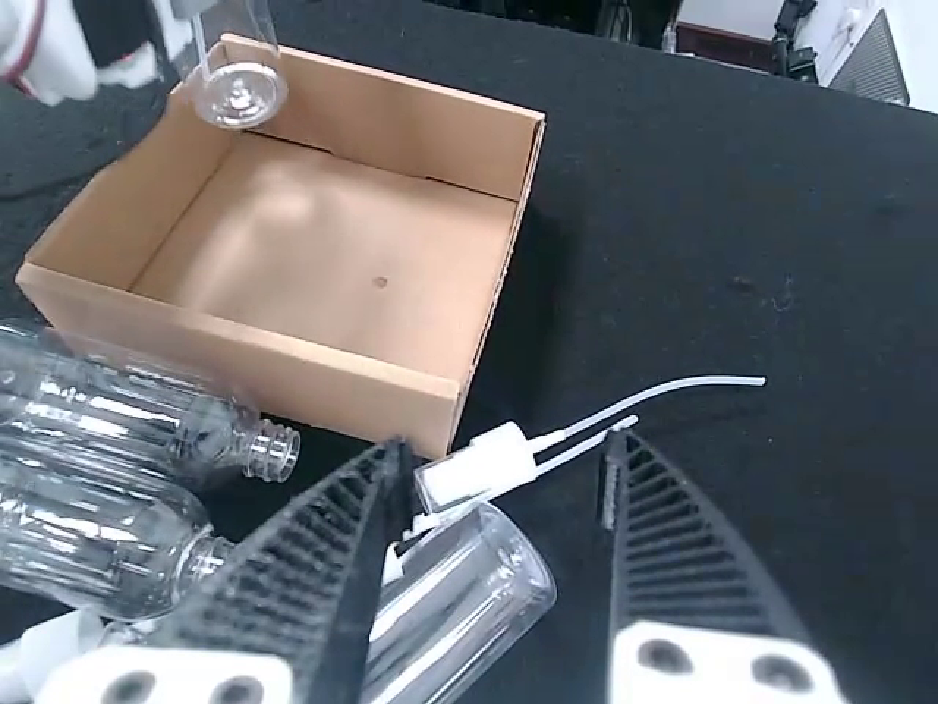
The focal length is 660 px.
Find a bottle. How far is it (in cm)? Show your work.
Position in the image: (79, 396)
Edges: (129, 471), (155, 361)
Span in pixels = sqrt((155 - 129)^2 + (471 - 361)^2) = 113 px
True span ≈ 3.9 cm
Depth = focal length * true span / span in pixels = 660 * 3.9 / 113 = 22.8 cm
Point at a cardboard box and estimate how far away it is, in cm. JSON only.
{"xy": [314, 257], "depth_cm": 29.3}
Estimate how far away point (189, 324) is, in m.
0.216
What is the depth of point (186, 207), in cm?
29.8
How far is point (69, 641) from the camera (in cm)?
20.0
